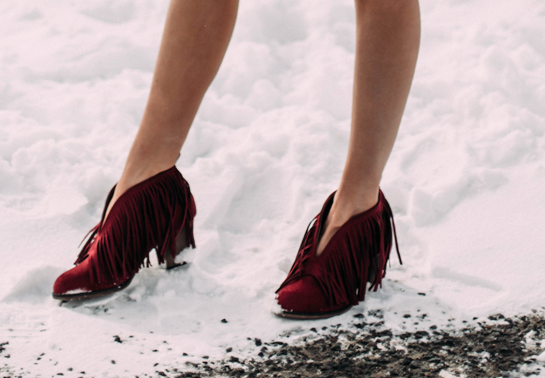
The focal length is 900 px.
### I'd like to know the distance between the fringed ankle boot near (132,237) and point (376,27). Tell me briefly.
Somewhere around 41 centimeters.

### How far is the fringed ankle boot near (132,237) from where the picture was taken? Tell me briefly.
116 centimeters from the camera.

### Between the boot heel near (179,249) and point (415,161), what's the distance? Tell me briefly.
Roughly 50 centimeters.

